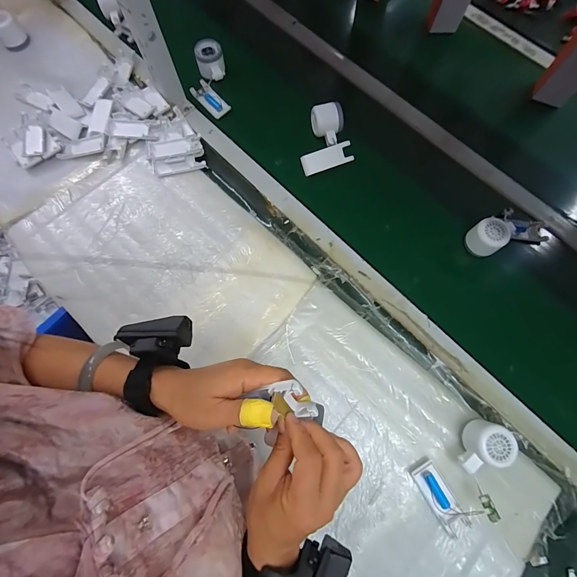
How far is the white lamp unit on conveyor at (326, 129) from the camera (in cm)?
64.1
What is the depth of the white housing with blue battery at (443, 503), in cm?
47.1
